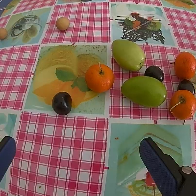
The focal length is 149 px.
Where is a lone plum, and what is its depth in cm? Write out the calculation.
Location: (62, 103)
Endpoints: (61, 91), (61, 115)
Span in the image = 115 - 91 = 24 px
True span ≈ 2.9 cm
Depth = focal length × true span / span in the image = 149 × 2.9 / 24 = 18.0 cm
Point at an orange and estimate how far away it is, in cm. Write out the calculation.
Location: (99, 78)
Endpoints: (86, 83), (113, 72)
Span in the image = √((113 - 86)² + (83 - 72)²) = 29 px
True span ≈ 3.6 cm
Depth = focal length × true span / span in the image = 149 × 3.6 / 29 = 18.5 cm
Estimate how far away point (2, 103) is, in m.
0.22
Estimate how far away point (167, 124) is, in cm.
16.4
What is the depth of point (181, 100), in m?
0.14
